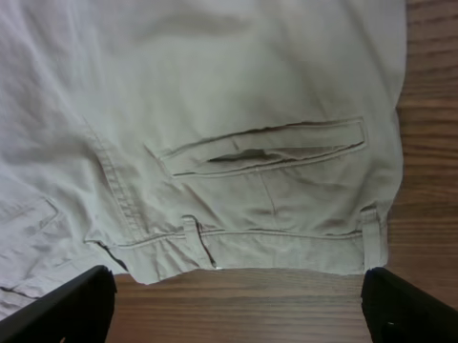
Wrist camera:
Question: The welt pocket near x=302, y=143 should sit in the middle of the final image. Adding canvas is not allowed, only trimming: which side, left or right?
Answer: left

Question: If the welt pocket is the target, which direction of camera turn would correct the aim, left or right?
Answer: right

